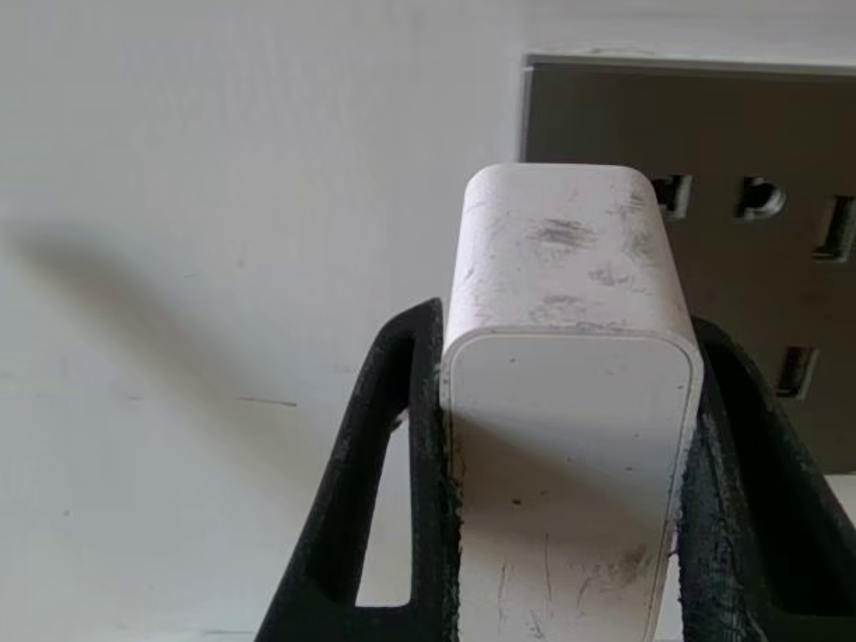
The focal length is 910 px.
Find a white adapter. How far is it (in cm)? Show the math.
Location: (571, 379)
Edges: (445, 409), (694, 416)
Span in pixels = √((694 − 445)² + (416 − 409)²) = 249 px
Physical span ≈ 2.9 cm
Depth = focal length × physical span ÷ span in pixels = 910 × 2.9 ÷ 249 = 10.6 cm
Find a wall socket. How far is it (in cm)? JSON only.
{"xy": [820, 169], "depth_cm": 16.6}
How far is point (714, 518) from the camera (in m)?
0.094
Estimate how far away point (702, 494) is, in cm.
9.9
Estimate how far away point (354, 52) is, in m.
0.160
